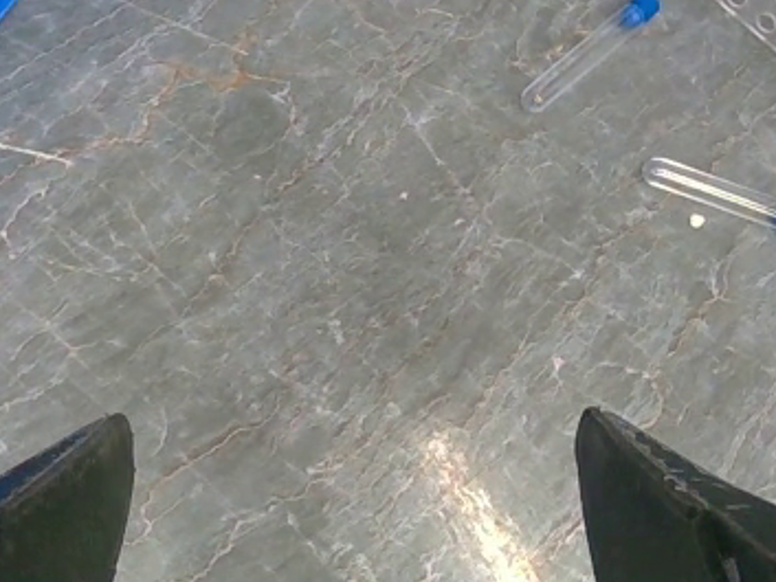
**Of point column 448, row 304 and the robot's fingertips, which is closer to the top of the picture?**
point column 448, row 304

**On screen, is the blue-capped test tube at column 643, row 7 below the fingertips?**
no

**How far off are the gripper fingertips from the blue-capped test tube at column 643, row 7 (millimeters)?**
332

